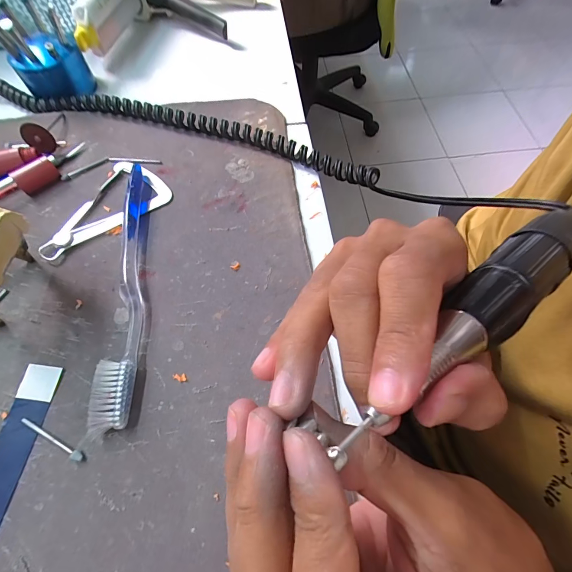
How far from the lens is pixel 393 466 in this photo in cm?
10.2

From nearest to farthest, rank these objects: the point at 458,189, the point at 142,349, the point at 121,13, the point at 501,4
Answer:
the point at 142,349 → the point at 121,13 → the point at 458,189 → the point at 501,4

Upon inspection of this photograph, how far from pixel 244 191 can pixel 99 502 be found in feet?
0.699

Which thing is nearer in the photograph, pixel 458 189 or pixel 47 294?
pixel 47 294

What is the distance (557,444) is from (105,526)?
291 mm

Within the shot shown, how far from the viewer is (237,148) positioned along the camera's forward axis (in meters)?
0.275

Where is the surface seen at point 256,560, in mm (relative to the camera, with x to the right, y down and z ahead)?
(-8, 69, 82)

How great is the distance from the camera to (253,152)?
0.272 m

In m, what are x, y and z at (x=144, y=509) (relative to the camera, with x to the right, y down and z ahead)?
(-0.069, 0.110, 0.160)

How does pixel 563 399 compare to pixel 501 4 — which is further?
pixel 501 4

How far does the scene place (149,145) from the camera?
0.918 feet

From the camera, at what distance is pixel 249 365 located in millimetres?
192

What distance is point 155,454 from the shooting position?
0.171 metres

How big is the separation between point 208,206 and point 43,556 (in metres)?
0.217

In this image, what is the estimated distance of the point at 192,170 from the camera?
26.4cm

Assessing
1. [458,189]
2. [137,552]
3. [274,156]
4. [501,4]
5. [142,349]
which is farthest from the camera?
[501,4]

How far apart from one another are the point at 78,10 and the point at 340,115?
1260mm

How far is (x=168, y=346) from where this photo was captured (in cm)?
19.7

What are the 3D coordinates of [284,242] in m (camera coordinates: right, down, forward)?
(-0.001, -0.031, 0.230)

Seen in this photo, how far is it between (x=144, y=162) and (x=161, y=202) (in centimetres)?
4.8

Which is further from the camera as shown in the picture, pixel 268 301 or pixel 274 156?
pixel 274 156

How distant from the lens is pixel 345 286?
0.366ft

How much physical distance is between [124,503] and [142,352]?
76 mm
